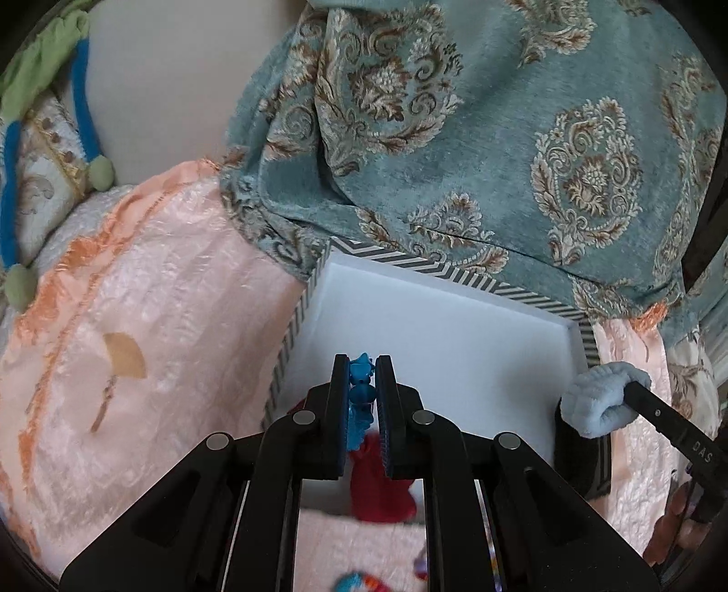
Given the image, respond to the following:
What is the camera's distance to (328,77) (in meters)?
0.209

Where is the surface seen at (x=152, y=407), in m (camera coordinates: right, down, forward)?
(-0.173, 0.091, 0.173)

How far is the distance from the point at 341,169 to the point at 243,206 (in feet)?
0.389

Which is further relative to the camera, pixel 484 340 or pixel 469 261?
pixel 469 261

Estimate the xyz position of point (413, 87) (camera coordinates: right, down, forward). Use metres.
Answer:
(0.059, -0.237, 0.247)

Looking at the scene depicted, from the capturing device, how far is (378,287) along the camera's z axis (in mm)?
277

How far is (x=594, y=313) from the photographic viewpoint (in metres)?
0.296

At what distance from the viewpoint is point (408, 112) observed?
10.23 inches

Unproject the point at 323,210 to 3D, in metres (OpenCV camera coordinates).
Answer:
(-0.042, -0.099, 0.304)

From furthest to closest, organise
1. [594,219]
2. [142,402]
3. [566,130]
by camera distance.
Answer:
1. [594,219]
2. [566,130]
3. [142,402]

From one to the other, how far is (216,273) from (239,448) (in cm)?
23.2

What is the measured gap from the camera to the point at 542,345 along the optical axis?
27.2cm

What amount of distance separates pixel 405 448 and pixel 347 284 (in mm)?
212

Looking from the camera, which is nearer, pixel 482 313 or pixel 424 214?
pixel 482 313

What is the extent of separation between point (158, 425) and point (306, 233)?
238mm

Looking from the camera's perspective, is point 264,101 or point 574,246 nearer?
point 264,101

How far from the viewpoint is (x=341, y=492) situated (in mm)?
166

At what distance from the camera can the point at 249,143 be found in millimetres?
264

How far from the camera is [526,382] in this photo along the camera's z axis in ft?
0.794

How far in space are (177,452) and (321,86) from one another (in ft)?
1.097

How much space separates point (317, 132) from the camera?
26.3 centimetres

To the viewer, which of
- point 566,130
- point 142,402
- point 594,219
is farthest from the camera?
point 594,219

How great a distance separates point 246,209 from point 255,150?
0.230 feet
